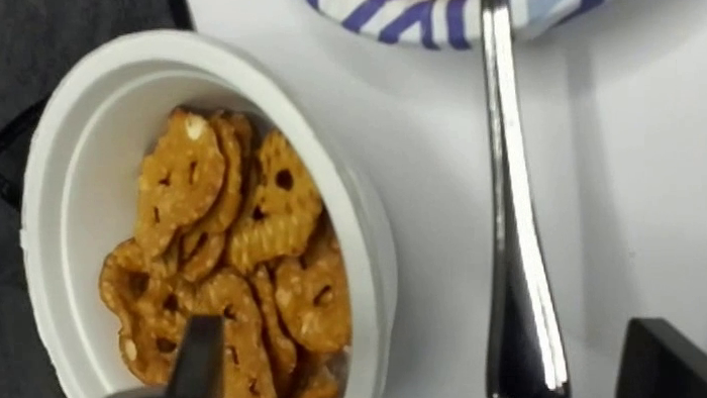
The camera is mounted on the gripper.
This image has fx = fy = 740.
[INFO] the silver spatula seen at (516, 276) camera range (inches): 6.4
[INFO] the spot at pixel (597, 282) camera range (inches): 8.3
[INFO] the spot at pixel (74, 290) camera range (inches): 10.6
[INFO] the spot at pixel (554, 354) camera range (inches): 6.3
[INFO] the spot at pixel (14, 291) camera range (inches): 14.9
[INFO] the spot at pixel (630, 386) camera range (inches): 6.3
